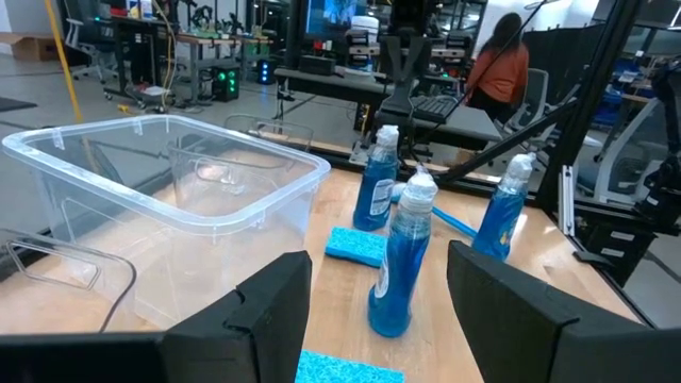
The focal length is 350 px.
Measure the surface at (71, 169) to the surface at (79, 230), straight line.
about 7.9 cm
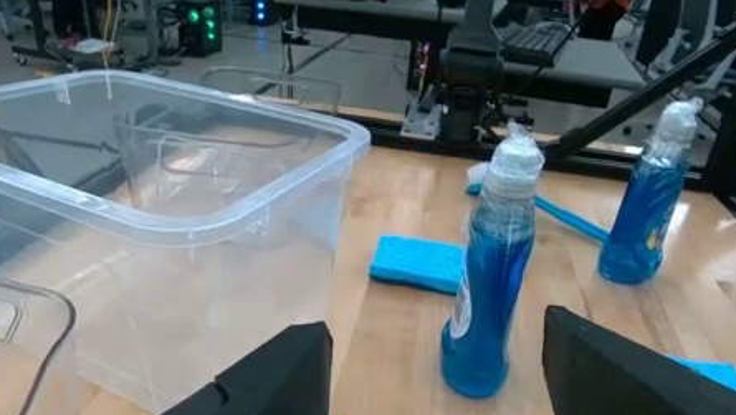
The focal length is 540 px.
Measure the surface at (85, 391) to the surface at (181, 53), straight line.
about 500.6 cm
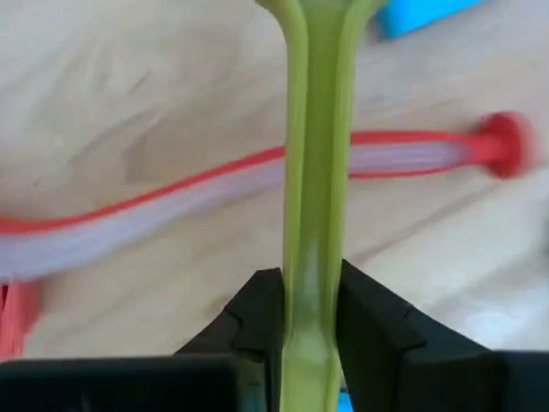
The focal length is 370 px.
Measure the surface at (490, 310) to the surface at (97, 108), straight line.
about 22.0 cm
